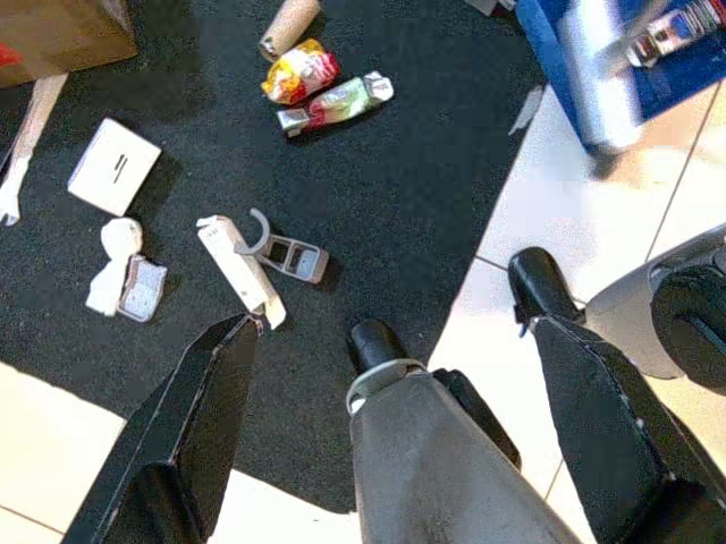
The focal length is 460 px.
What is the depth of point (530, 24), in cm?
61.4
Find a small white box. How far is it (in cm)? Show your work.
Location: (117, 161)
Edges: (92, 204), (133, 132)
Size in the image = sqrt((133 - 92)^2 + (204 - 132)^2) = 83 px
True size ≈ 10.5 cm
Distance from the camera = focal length * true size / size in the image = 460 * 10.5 / 83 = 58.2 cm
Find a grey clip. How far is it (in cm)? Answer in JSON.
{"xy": [293, 257], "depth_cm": 61.3}
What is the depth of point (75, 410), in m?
0.643
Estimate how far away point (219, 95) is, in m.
0.626
